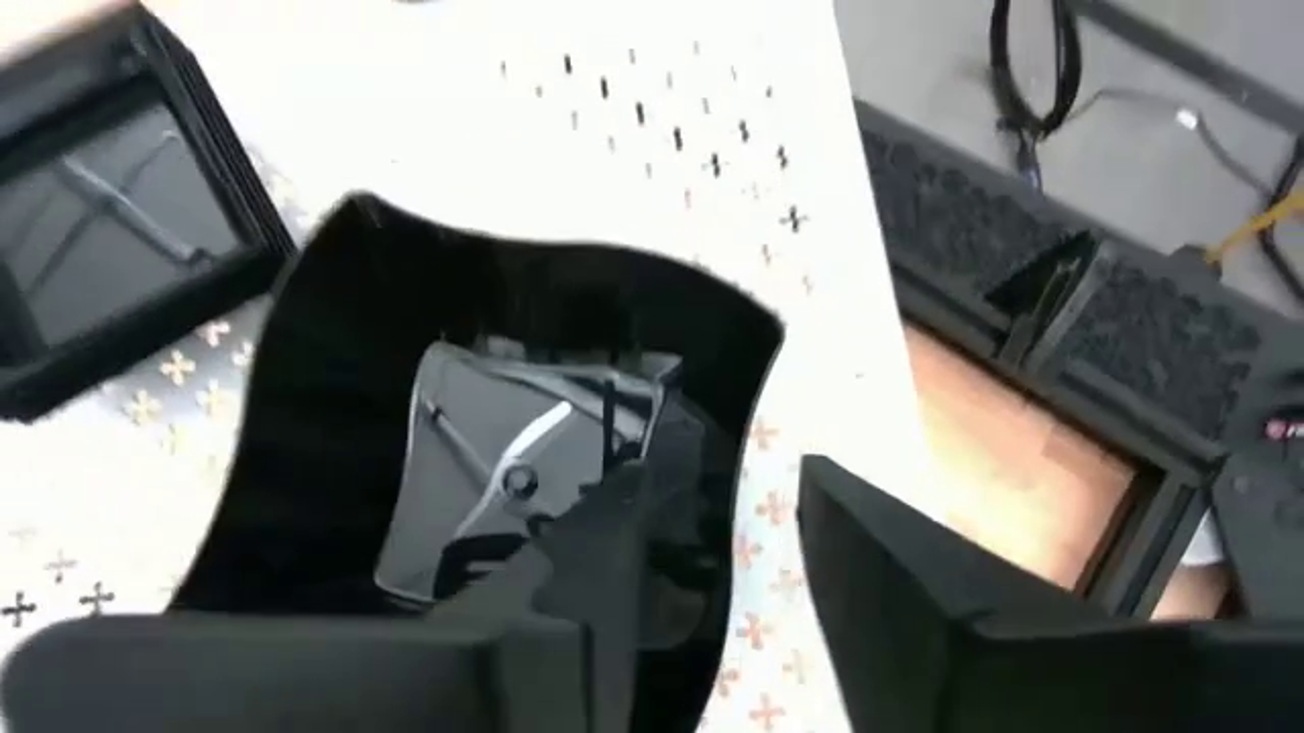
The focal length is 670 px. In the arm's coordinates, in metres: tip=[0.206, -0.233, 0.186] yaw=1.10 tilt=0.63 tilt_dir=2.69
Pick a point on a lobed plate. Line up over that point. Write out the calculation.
Lobed plate: at (510, 448)
Going straight down, the gripper lands at: (708, 501)
Error right in the image ≈ -0.041 m
Error up in the image ≈ 0.010 m
Image right, in the arm's axes = (cos(yaw), sin(yaw)) = (cos(1.10), sin(1.10)) = (0.454, 0.891)
Image up, in the arm's axes = (-sin(yaw), cos(yaw)) = (-0.891, 0.454)
Move = error right · image right + error up · image up = -0.041 · (0.454, 0.891) + 0.010 · (-0.891, 0.454) = (-0.028, -0.032) m
Target = tip + move = (0.206, -0.233) + (-0.028, -0.032) = (0.178, -0.265) m
Length of the move = √((-0.028)² + (-0.032)²) = 0.043 m
Lined up before the move (within 0.02 m)? 0.043 ≥ 0.02, so no
